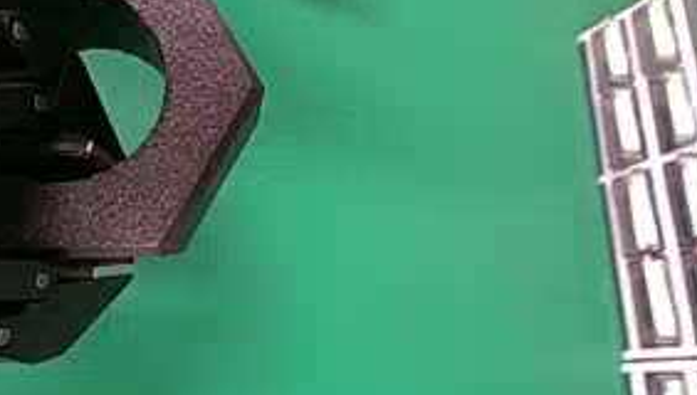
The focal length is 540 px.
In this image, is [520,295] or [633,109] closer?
[520,295]

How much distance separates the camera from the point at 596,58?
53.2 cm

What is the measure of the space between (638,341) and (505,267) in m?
0.149

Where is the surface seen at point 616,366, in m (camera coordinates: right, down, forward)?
(0.221, 0.139, 0.433)

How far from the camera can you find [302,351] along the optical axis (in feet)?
0.917

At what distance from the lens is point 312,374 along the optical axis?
0.918 feet

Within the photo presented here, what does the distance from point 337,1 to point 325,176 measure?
0.430ft

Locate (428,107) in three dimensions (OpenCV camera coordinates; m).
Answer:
(0.058, -0.066, 0.391)

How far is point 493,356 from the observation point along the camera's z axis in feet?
1.176

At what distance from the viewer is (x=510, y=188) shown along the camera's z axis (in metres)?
0.419

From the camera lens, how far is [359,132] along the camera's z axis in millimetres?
345

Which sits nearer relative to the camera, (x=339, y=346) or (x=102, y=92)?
(x=102, y=92)

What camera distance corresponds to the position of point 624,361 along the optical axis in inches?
17.31

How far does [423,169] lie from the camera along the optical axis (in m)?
0.369

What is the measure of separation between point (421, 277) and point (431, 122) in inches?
4.57

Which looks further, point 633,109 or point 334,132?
point 633,109

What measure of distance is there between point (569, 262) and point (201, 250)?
12.15 inches
